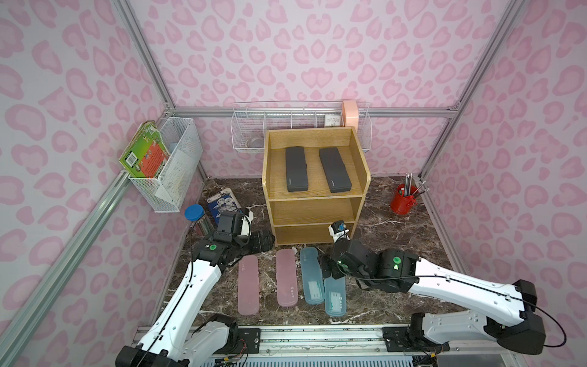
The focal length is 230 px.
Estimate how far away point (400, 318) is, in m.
0.79
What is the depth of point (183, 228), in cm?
108.2
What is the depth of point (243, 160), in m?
1.20
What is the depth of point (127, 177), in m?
0.69
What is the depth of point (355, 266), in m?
0.51
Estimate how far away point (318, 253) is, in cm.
67.4
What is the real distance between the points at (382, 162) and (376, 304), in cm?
70.5
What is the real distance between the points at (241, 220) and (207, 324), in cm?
29.9
